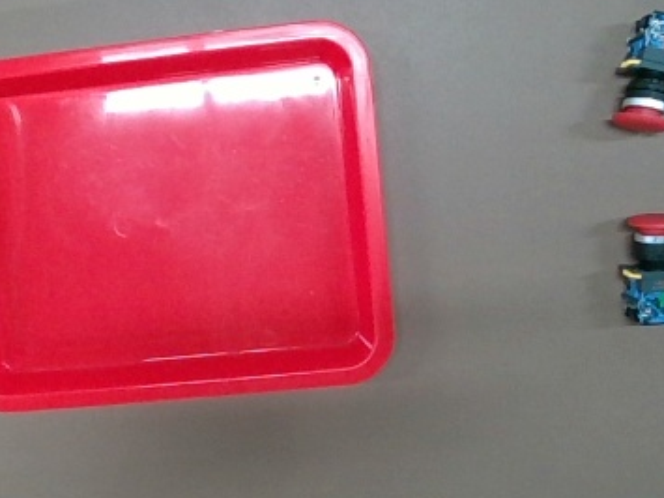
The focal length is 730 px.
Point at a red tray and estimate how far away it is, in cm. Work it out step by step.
Pixel: (159, 216)
Endpoints: (141, 41), (176, 397)
Apparent size = sqrt((176 - 141)^2 + (397 - 41)^2) = 358 px
Actual size: about 26.2 cm
Depth = focal length * actual size / apparent size = 730 * 26.2 / 358 = 53.4 cm
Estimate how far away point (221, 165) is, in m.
0.550
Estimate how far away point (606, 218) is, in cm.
53.6
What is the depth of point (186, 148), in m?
0.550
